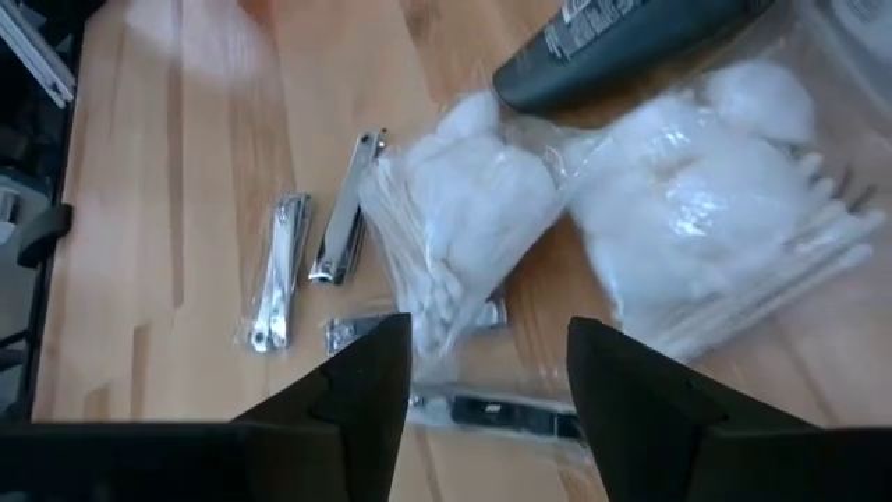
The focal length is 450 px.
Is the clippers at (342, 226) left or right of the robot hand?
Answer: Left.
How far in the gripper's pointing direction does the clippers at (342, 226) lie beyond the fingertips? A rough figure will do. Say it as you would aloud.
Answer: Eleven centimetres.
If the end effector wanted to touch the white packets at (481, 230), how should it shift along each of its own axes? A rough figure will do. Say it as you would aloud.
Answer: Zero centimetres left, one centimetre up, four centimetres forward.
